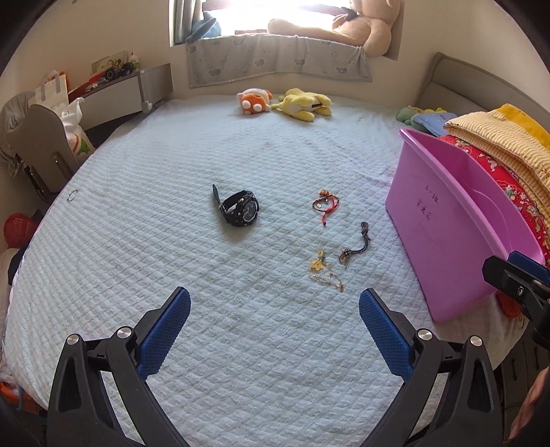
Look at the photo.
Q1. How far off is the black watch at [240, 209] from whoever took this picture?
A1. Approximately 14.0 inches.

Q2. Is point [279, 108] nearer the camera than point [264, 370], or is it the reverse?
A2. Point [264, 370].

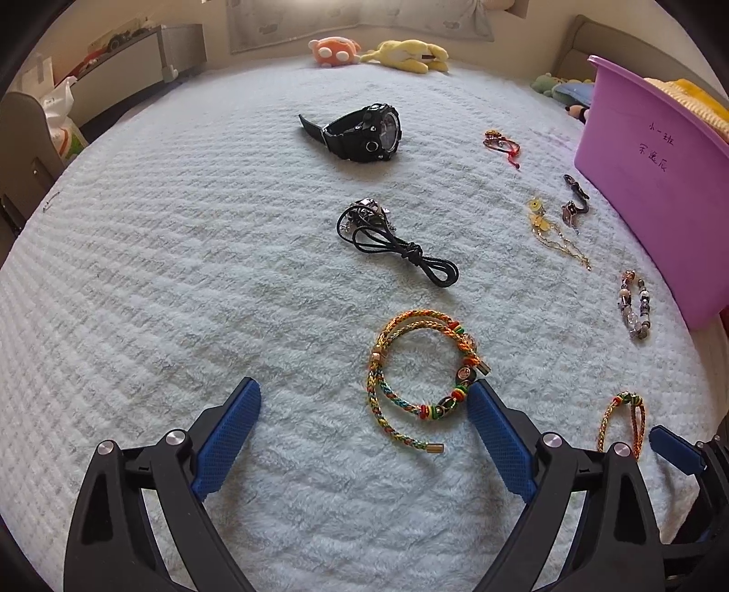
Q3. How far off is the beaded braid at [424, 378] from whoever took this picture?
A3. Approximately 4.7 inches.

Q4. Is point [374, 461] nearer the camera than point [475, 135], or is it the reverse?
A4. Point [374, 461].

